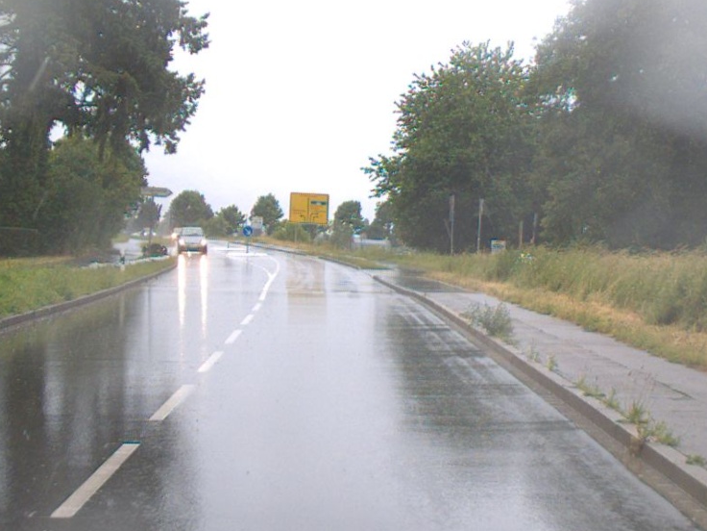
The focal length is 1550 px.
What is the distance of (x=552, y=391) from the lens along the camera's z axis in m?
15.6

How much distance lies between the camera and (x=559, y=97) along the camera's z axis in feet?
244

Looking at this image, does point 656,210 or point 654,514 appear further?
point 656,210

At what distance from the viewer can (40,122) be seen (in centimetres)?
5493

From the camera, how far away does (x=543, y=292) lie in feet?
109

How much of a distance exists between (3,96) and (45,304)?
40.0m

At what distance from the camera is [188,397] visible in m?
15.1

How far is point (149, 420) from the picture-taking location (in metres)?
13.1

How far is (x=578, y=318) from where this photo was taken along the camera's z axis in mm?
26380

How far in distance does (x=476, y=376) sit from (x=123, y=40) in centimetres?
3573

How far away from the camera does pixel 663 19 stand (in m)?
72.6

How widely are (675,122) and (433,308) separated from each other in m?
39.1

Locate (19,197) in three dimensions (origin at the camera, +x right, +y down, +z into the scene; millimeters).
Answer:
(-12541, -2438, 58484)

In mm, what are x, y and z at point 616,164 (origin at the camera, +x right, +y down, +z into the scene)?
(11468, -4234, 67492)

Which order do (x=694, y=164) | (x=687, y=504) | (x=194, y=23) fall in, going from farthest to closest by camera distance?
(x=694, y=164) → (x=194, y=23) → (x=687, y=504)

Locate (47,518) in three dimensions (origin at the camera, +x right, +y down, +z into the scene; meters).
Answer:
(-1.66, 1.31, 8.49)

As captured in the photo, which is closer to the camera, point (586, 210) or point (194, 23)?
point (194, 23)

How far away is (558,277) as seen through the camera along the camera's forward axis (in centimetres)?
3471

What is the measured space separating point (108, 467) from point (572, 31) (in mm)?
64030

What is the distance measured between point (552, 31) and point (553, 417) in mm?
60765

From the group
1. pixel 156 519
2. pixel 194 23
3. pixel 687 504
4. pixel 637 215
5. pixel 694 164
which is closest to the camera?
pixel 156 519

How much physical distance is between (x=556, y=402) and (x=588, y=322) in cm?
1017

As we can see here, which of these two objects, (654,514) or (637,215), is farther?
(637,215)
